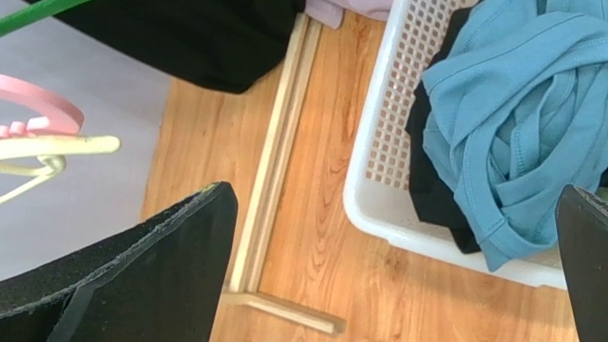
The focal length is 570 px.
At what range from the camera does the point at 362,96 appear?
27.39 inches

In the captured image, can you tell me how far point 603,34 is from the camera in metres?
0.391

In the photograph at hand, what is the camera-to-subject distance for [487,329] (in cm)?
55.0

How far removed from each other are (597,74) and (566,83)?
2.5 centimetres

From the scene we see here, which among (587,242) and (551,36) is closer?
(587,242)

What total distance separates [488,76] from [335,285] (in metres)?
0.333

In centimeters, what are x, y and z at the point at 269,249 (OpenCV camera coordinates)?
(-3.9, 9.6, 73.3)

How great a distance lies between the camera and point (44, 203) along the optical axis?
0.788 meters

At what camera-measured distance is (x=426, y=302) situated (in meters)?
0.594

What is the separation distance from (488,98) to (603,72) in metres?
0.089

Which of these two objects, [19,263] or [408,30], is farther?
[19,263]

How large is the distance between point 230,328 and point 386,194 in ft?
0.969

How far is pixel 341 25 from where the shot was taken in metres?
0.737

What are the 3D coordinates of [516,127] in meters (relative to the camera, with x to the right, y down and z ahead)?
(0.163, -0.033, 0.417)

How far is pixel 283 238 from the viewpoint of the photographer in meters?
0.723

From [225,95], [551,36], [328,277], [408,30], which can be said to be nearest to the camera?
[551,36]

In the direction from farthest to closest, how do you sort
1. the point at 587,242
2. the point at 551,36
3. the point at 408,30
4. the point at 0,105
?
the point at 0,105
the point at 408,30
the point at 551,36
the point at 587,242

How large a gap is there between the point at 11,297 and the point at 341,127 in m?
0.628

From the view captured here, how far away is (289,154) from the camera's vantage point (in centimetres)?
74.1

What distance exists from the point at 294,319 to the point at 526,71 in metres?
0.396

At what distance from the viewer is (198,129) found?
85.7cm

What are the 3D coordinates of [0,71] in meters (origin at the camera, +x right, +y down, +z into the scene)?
(-0.354, -0.120, 0.733)
